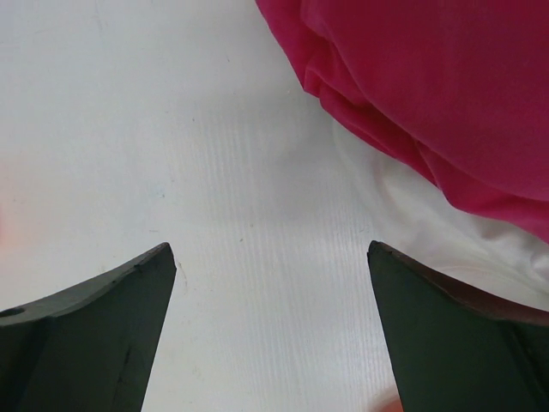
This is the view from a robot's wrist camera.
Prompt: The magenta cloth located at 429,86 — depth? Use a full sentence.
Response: The depth of the magenta cloth located at 429,86 is 134 millimetres.

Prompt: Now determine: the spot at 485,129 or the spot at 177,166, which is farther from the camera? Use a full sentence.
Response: Of the spot at 485,129 and the spot at 177,166, the one sitting further away is the spot at 177,166.

